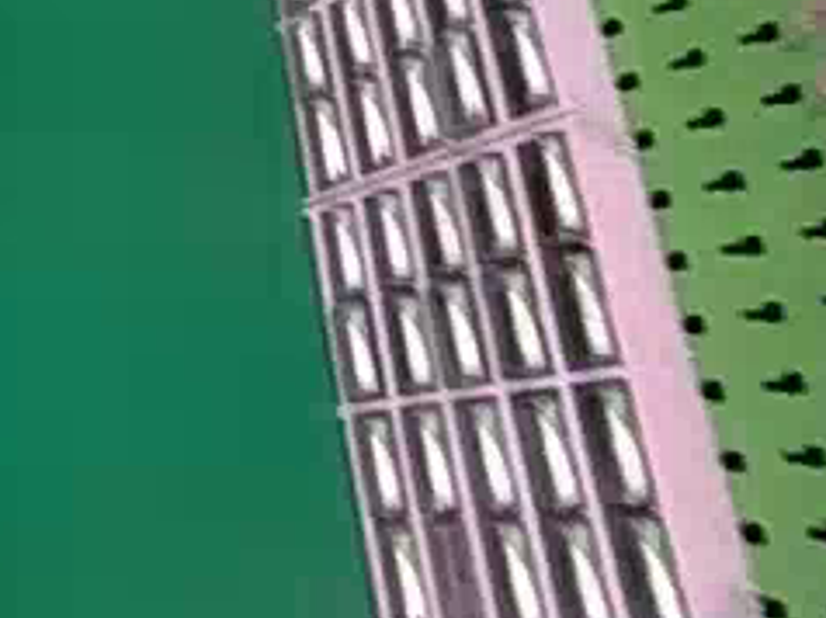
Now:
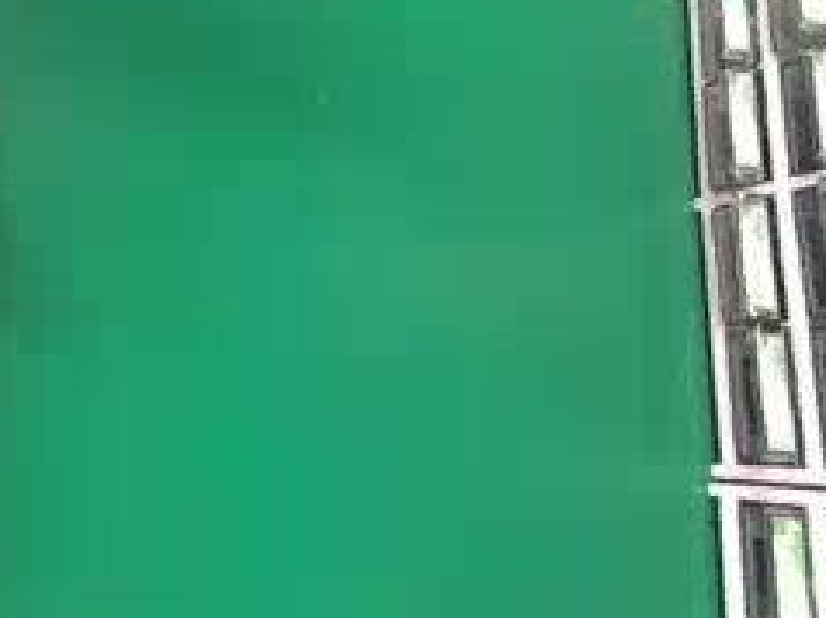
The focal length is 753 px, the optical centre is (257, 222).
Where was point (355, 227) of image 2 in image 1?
[12, 32]
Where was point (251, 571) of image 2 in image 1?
out of view
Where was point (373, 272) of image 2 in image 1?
[30, 63]
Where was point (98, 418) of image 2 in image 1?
out of view
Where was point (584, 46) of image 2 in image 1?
out of view
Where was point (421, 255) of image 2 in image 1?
[66, 53]
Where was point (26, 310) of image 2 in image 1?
out of view
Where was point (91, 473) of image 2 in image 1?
out of view
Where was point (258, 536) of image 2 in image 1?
out of view
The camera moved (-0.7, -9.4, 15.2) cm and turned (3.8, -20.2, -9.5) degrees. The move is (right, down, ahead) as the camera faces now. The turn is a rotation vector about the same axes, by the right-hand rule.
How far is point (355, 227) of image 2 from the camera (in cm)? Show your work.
Match in image 1: (12, 32)
Lens distortion: small
Without the rotation = (12, 32) rotated by (-3.8, 20.2, 9.5) degrees = (314, 77)
Disparity in y = 77 − 227 = -150 px
Pixels from centre = 77 − 222 = -145 px
Depth = (focal length × move down − pixels from centre × move ahead) / disparity = (753 × (-9.4) − (-145) × 15.2) / (-150) = (-7078.2 − (-2204)) / (-150) = -4874.2 / (-150) = 32.5 cm
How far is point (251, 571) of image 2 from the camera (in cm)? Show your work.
Match in image 1: out of view, so can't triangulate
Depth ≈ 26.7 cm
